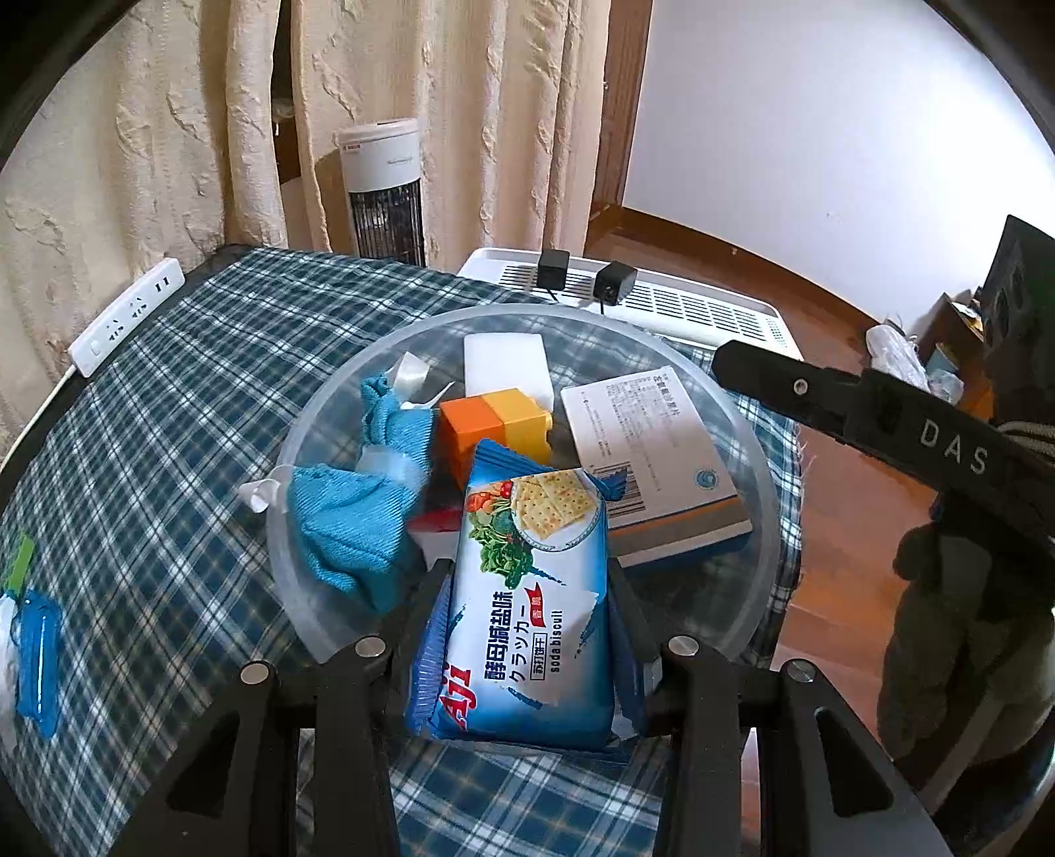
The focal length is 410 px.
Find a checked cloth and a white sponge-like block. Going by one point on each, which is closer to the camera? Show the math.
Checked cloth: pixel (203, 605), depth ≈ 14.4 cm
White sponge-like block: pixel (500, 361), depth ≈ 20.5 cm
Comparison: 14.4 < 20.5
Closer: checked cloth
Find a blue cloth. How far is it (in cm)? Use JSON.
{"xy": [349, 516], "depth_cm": 12.8}
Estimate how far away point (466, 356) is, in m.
0.206
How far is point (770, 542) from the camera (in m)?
0.147
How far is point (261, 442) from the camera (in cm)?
20.2
